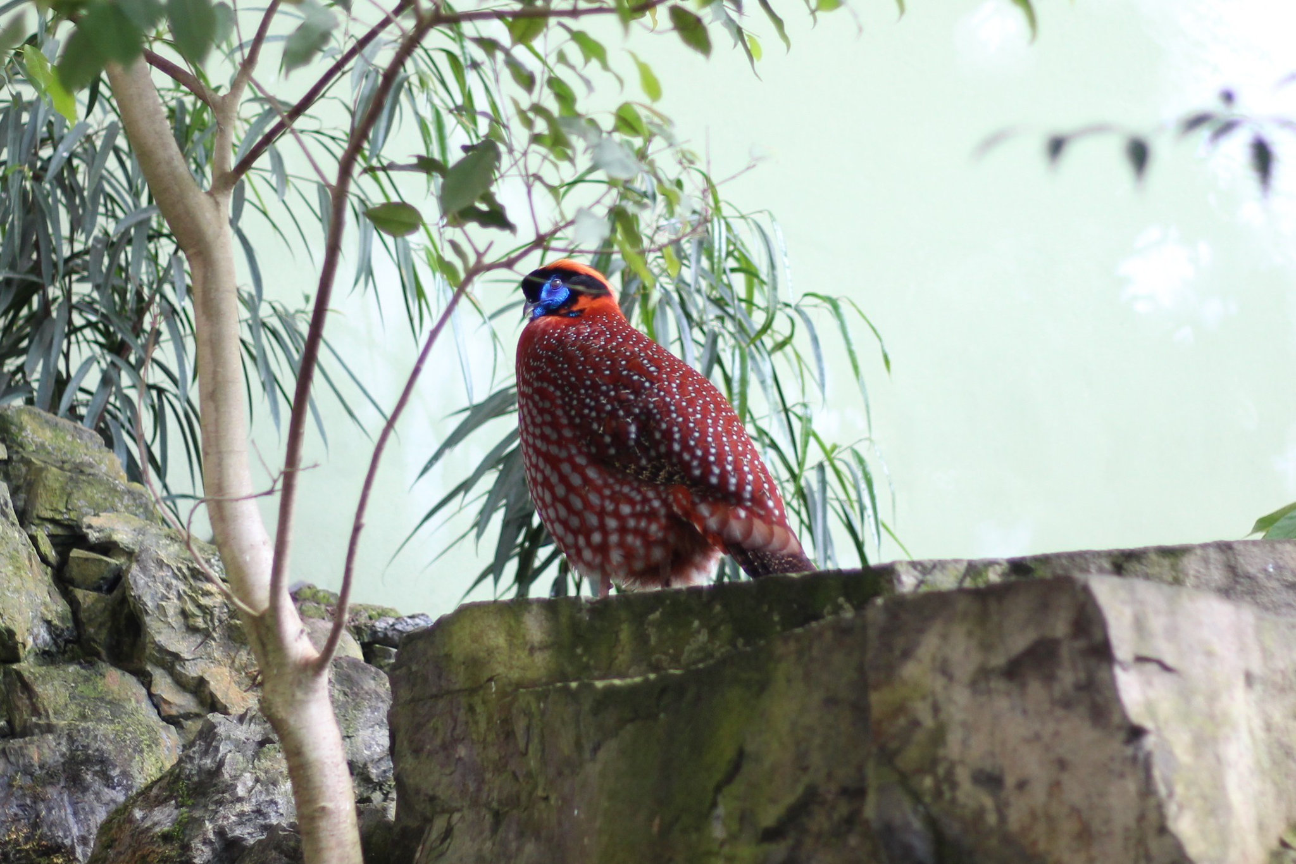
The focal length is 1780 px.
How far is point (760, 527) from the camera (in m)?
2.069
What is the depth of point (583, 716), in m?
1.774
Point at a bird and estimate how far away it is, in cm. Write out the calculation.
Pixel: (636, 449)
Edge pixels: (523, 280), (750, 575)
Size in pixels = sqrt((750 - 523)^2 + (575 - 280)^2) = 372 px
Physical size: about 45.2 cm
Depth = focal length * physical size / size in pixels = 1780 * 45.2 / 372 = 216.3 cm
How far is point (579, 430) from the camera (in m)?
2.164
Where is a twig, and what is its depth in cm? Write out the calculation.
Pixel: (321, 320)
Edge pixels: (275, 621), (425, 19)
Size in pixels = sqrt((425 - 275)^2 + (621 - 19)^2) = 620 px
Physical size: about 61.5 cm
Depth = focal length * physical size / size in pixels = 1780 * 61.5 / 620 = 176.6 cm
